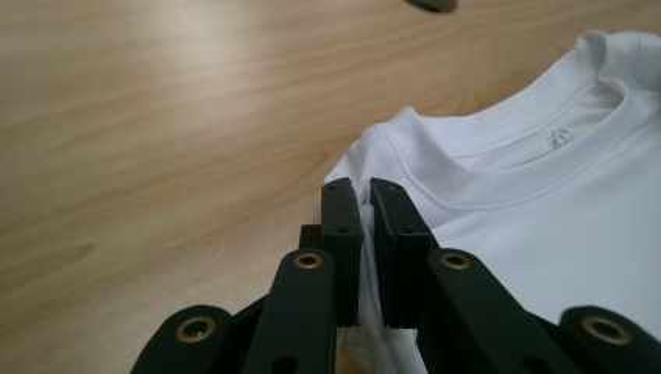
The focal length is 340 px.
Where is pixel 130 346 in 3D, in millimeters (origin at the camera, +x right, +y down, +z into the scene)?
(-63, 50, 105)

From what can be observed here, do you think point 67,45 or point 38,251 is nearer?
point 38,251

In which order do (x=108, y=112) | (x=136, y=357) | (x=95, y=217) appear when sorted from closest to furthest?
(x=136, y=357)
(x=95, y=217)
(x=108, y=112)

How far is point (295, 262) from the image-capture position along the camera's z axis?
2.70 inches

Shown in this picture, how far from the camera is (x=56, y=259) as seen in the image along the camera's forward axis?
115 mm

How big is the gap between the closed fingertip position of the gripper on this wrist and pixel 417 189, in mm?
22

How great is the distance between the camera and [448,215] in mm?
115

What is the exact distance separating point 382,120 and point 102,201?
13.0 cm

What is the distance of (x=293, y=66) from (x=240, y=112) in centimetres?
4.6

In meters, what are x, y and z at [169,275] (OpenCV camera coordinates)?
(-0.057, 0.031, 0.118)

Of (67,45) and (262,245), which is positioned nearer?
(262,245)

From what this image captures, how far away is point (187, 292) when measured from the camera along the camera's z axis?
0.382ft

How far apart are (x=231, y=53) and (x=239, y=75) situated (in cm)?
1.8

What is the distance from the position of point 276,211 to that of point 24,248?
8.7 centimetres

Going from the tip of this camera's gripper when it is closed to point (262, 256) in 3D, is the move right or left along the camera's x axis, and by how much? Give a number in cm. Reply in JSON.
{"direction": "left", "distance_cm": 3.5}

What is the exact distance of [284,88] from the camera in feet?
0.578

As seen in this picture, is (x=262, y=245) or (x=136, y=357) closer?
(x=136, y=357)

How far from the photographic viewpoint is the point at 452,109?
0.620 ft

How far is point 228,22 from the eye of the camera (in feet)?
0.648

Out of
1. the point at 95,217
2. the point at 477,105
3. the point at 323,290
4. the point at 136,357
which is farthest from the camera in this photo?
the point at 477,105

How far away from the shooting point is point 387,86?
7.50 inches

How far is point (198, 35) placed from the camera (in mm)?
188

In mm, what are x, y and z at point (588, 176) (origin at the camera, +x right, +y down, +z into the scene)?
(119, -5, 155)

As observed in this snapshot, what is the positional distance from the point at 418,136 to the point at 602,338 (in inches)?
3.20

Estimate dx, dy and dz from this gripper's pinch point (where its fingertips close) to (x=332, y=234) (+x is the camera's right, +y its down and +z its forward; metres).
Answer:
(-0.009, 0.003, -0.041)

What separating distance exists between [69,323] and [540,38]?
316 millimetres

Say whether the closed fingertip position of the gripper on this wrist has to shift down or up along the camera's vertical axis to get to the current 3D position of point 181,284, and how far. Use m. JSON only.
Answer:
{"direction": "down", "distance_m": 0.026}
